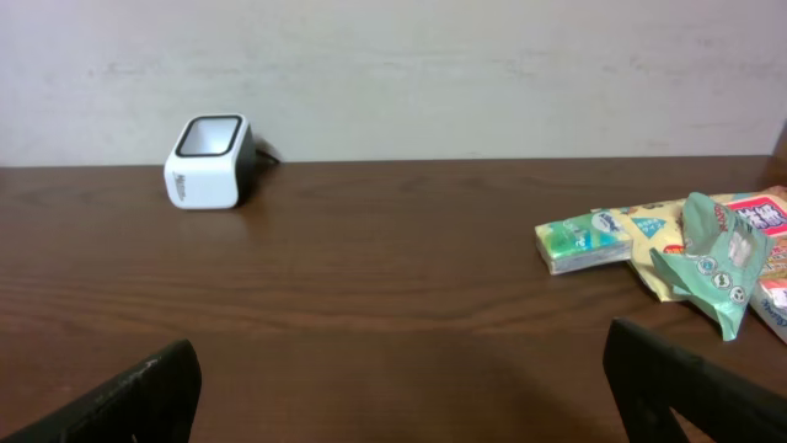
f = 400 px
how far forward must the claw go to be level with the green packet at column 711, row 275
Around 7.9 inches
From the wrist camera view, is the green packet at column 711, row 275 on the gripper's left side?
No
